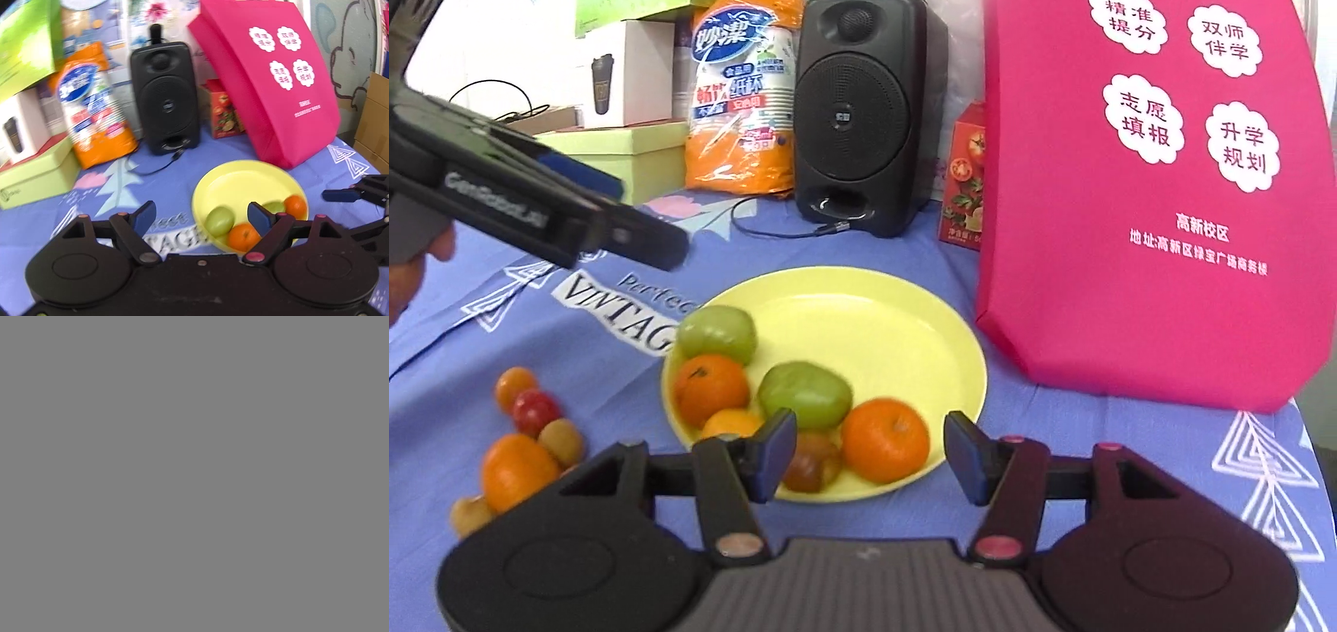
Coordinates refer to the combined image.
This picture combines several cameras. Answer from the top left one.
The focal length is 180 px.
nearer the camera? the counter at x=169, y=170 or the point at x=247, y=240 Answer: the point at x=247, y=240
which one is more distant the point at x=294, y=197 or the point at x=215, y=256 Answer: the point at x=294, y=197
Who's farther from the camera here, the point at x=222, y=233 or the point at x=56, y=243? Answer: the point at x=222, y=233
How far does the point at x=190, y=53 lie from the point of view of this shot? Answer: 30 centimeters
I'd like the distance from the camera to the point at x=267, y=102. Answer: 29 centimeters
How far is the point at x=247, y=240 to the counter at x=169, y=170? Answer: 20 centimeters
